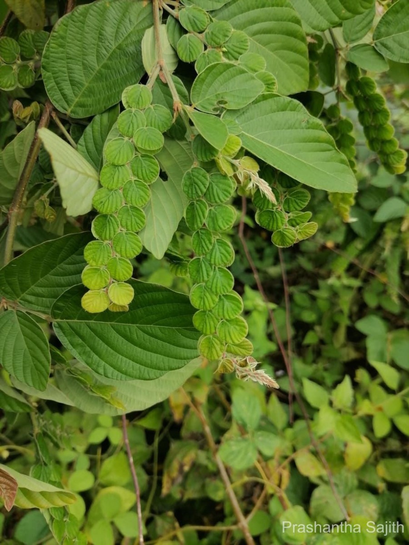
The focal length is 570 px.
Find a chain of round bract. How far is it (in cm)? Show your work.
Location: (123, 200)
Endpoints: (99, 311), (147, 87)
Size in pixels = √((147 - 99)² + (311 - 87)²) = 229 px
Physical size ≈ 12.5 cm
Distance from the camera = focal length × physical size / size in pixels = 570 × 12.5 / 229 = 31.1 cm
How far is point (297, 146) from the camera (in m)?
0.33
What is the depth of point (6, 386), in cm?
41.3
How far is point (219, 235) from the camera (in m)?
0.31
